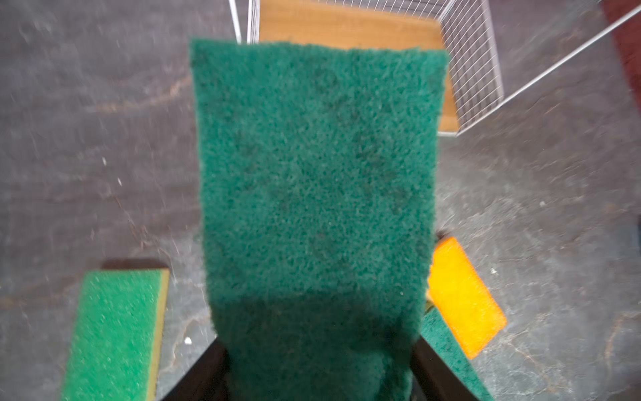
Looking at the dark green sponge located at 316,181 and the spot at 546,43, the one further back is the spot at 546,43.
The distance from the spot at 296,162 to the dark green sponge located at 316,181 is 0.7 centimetres.
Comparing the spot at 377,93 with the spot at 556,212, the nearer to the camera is the spot at 377,93.
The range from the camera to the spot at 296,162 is 6.2 centimetres.
